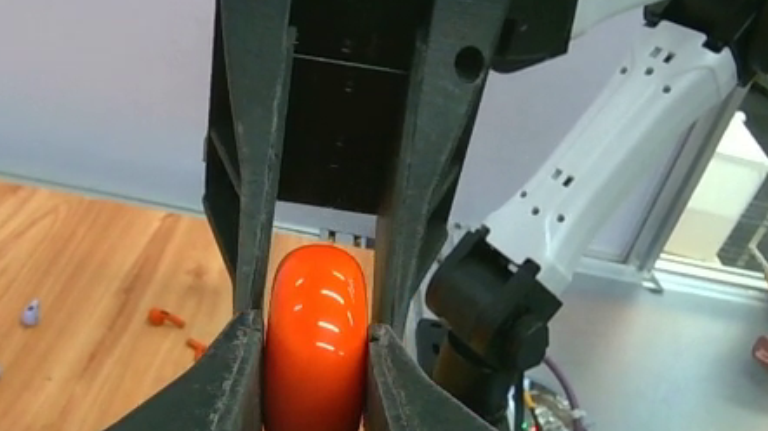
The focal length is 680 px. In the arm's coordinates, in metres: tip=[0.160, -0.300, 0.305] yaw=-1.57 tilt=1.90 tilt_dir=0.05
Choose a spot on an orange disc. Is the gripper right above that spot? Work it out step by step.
Orange disc: pixel (315, 353)
Going straight down, the gripper lands at: (313, 332)
Gap right in the picture ≈ 0.000 m
Gap up in the picture ≈ -0.021 m
Picture right, in the arm's axes = (cos(yaw), sin(yaw)) = (cos(-1.57), sin(-1.57)) = (0.001, -1.000)
Picture up, in the arm's axes = (-sin(yaw), cos(yaw)) = (1.000, 0.001)
Move = gap right * picture right + gap up * picture up = 0.000 * (0.001, -1.000) + (-0.021) * (1.000, 0.001) = (-0.021, 0.000) m
Target = tip + move = (0.160, -0.300) + (-0.021, 0.000) = (0.139, -0.300) m
Length of the move = sqrt((-0.021)^2 + 0.000^2) = 0.021 m
Lined up (within 0.02 m)? 0.021 >= 0.02, so no
